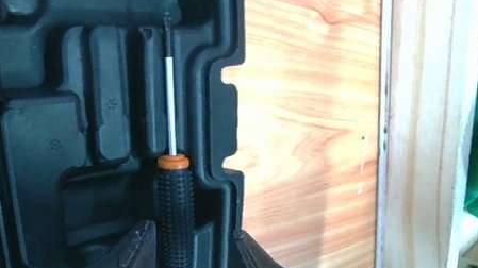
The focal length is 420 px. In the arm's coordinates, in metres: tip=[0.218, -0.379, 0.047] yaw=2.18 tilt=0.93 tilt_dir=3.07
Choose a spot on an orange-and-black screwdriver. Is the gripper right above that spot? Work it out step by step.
Orange-and-black screwdriver: at (176, 214)
Spot straight below the gripper: (180, 232)
Gap right in the image ~ -0.001 m
Gap up in the image ~ 0.007 m
Image right, in the arm's axes = (cos(yaw), sin(yaw)) = (cos(2.18), sin(2.18)) = (-0.572, 0.820)
Image up, in the arm's axes = (-sin(yaw), cos(yaw)) = (-0.820, -0.572)
Move = gap right * image right + gap up * image up = -0.001 * (-0.572, 0.820) + 0.007 * (-0.820, -0.572) = (-0.005, -0.005) m
Target = tip + move = (0.218, -0.379) + (-0.005, -0.005) = (0.213, -0.384) m
Length of the move = sqrt((-0.005)**2 + (-0.005)**2) = 0.007 m
Lined up (within 0.02 m)? 0.007 < 0.02, so yes
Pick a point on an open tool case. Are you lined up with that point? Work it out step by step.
Open tool case: at (60, 65)
Spot straight below the gripper: (180, 232)
Gap right in the image ~ -0.040 m
Gap up in the image ~ 0.057 m
Image right, in the arm's axes = (cos(yaw), sin(yaw)) = (cos(2.18), sin(2.18)) = (-0.572, 0.820)
Image up, in the arm's axes = (-sin(yaw), cos(yaw)) = (-0.820, -0.572)
Move = gap right * image right + gap up * image up = -0.040 * (-0.572, 0.820) + 0.057 * (-0.820, -0.572) = (-0.024, -0.065) m
Target = tip + move = (0.218, -0.379) + (-0.024, -0.065) = (0.194, -0.444) m
Length of the move = sqrt((-0.024)**2 + (-0.065)**2) = 0.069 m
Lined up (within 0.02 m)? 0.069 >= 0.02, so no
